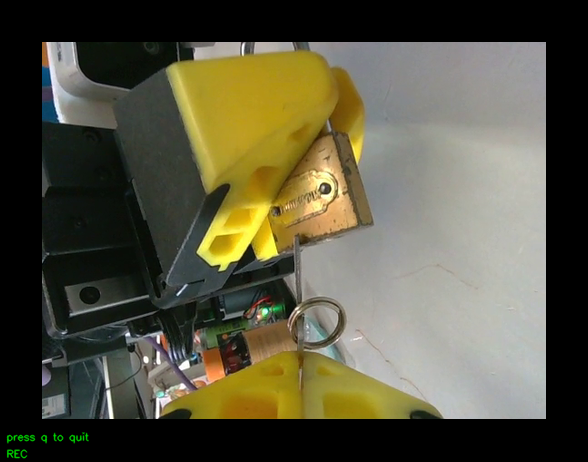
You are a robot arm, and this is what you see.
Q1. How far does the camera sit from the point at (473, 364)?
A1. 12.2cm

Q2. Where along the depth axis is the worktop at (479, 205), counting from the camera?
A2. 10.7cm

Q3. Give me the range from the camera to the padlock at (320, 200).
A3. 9.2cm

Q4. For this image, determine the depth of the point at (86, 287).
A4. 11.2cm

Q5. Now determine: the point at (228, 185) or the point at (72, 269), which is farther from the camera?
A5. the point at (72, 269)

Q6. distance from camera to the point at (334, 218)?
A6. 9.0cm

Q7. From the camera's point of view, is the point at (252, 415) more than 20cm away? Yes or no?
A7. no

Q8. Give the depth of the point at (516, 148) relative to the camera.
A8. 9.2cm

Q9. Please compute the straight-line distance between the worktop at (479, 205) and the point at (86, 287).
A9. 12.4cm

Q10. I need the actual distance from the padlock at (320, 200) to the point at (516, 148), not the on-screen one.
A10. 5.3cm

